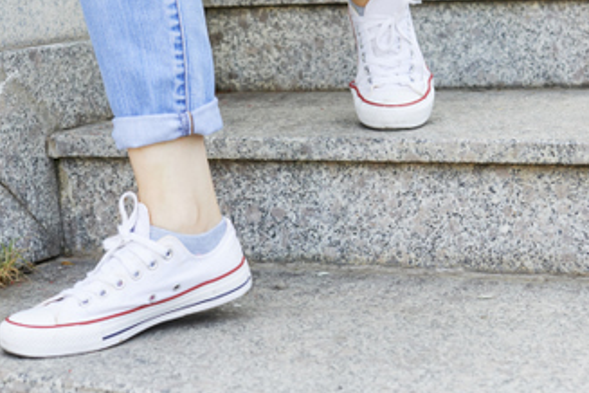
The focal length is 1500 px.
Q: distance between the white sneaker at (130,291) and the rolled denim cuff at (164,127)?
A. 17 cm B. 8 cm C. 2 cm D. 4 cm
A. 17 cm
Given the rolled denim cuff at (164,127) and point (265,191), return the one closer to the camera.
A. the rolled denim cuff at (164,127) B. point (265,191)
A. the rolled denim cuff at (164,127)
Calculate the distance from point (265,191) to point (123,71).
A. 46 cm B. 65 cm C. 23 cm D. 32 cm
D. 32 cm
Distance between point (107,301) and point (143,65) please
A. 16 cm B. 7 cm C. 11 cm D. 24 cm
D. 24 cm
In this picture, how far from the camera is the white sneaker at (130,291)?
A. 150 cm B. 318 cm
A. 150 cm
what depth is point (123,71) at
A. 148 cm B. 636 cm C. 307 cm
A. 148 cm
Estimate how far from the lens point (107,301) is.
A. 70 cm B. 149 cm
B. 149 cm
